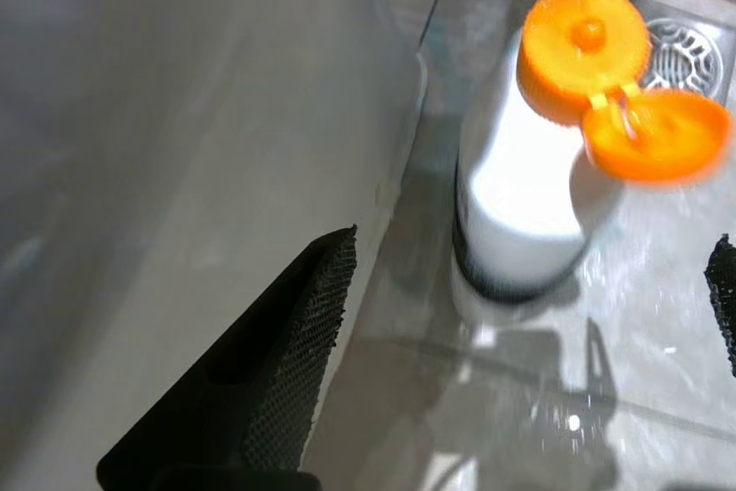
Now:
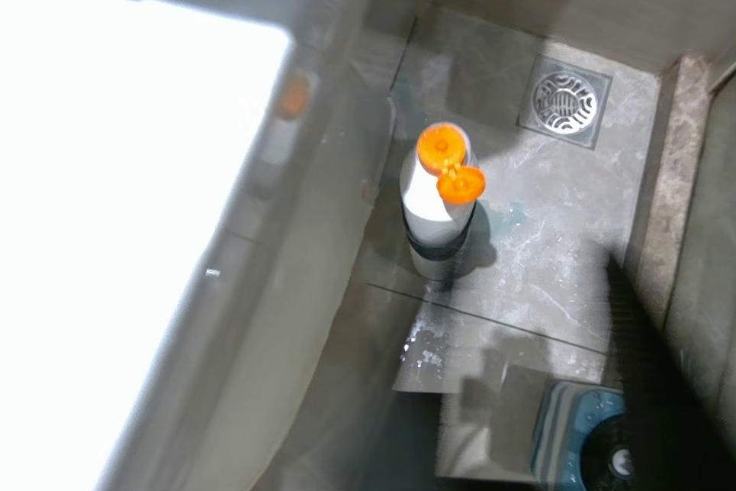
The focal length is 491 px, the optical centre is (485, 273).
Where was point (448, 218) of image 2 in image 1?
[571, 225]
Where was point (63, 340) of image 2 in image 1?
out of view
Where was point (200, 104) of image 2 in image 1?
out of view
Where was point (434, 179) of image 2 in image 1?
[561, 129]
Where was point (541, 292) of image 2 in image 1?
[648, 346]
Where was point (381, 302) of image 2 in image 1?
[401, 362]
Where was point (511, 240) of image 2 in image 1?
[601, 265]
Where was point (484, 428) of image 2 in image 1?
out of view
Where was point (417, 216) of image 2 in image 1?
[494, 224]
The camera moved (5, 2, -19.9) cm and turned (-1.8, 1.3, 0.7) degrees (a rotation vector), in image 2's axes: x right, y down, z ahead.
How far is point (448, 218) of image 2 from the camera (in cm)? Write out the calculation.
In image 1: (571, 225)
Lens distortion: small
With the camera's turn undone = (571, 225) rotated by (1.8, -1.3, -0.7) degrees = (559, 209)
Parallax in x = 559 - 448 = 111 px
Pixels from centre = 559 - 485 = 74 px
Depth = (focal length * move right - pixels from centre * move ahead) / parallax = (491 * 5 - 74 * (-19.9)) / 111 = (2455 - (-1472.6)) / 111 = 3927.6 / 111 = 35.4 cm
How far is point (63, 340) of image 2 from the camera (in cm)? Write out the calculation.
In image 1: out of view, so can't triangulate
Depth by eye ≈ 13.9 cm
